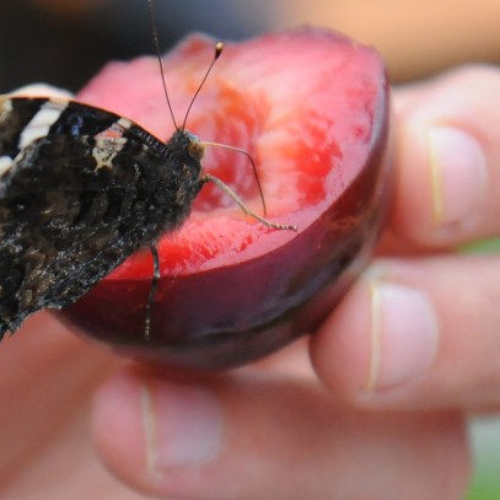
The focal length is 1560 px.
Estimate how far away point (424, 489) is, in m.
0.24
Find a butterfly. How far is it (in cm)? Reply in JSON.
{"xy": [63, 200], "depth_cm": 19.1}
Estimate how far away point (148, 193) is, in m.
0.20
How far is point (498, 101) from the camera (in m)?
0.24
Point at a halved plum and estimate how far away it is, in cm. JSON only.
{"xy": [300, 186], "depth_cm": 19.6}
